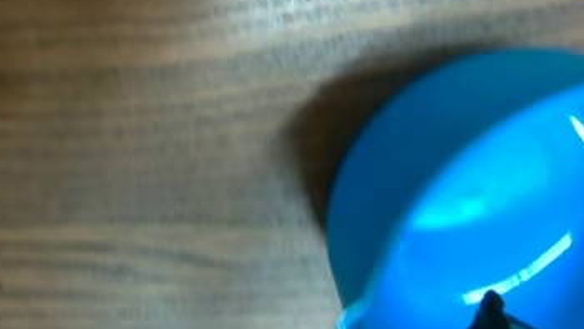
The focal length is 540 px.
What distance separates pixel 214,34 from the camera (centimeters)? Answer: 12.1 centimeters.
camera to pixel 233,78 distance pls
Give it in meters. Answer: 0.126 meters.
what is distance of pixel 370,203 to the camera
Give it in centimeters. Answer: 10.8 centimeters.
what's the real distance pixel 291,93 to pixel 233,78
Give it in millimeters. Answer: 14 millimeters.
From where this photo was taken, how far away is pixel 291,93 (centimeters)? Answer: 12.9 centimeters.
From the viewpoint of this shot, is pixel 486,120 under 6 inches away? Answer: Yep.
